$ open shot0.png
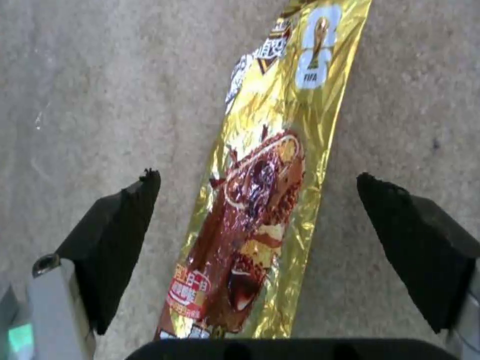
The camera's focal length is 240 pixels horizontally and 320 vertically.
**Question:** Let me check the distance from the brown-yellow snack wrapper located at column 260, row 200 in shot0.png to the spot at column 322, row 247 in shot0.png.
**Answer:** about 3.9 centimetres

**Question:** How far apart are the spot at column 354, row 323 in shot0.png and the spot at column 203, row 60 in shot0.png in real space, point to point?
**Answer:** about 14.9 centimetres

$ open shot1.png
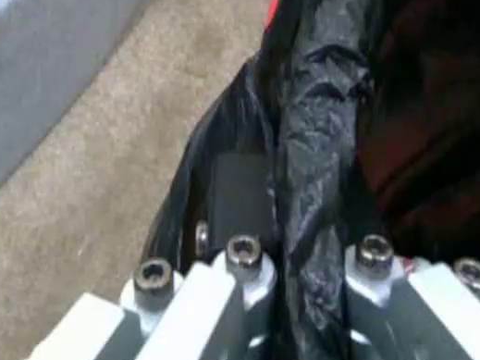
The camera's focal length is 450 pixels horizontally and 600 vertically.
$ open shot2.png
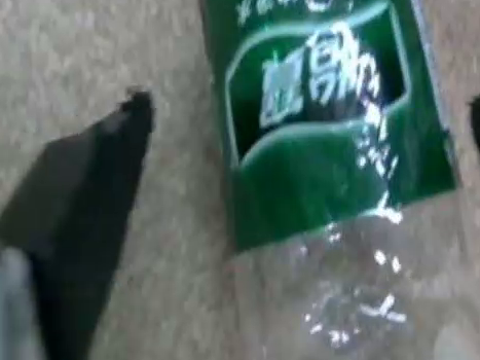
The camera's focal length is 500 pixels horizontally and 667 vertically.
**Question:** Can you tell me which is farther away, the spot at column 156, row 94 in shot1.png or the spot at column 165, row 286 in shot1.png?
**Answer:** the spot at column 156, row 94 in shot1.png

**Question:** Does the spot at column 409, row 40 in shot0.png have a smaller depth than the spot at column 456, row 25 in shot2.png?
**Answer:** yes

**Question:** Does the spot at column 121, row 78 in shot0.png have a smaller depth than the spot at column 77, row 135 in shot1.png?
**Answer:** yes

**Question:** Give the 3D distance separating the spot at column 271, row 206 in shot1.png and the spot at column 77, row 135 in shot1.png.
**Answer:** about 48.0 centimetres

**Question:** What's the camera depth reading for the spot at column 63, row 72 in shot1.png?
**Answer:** about 50.0 centimetres

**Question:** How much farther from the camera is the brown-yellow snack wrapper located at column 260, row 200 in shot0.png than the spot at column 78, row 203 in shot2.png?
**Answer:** 4.0 centimetres

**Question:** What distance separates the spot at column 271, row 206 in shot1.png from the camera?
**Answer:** about 10.7 centimetres

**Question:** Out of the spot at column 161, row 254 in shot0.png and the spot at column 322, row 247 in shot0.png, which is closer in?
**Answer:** the spot at column 322, row 247 in shot0.png

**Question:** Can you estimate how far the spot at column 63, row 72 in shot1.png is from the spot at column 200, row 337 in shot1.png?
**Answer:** about 47.8 centimetres

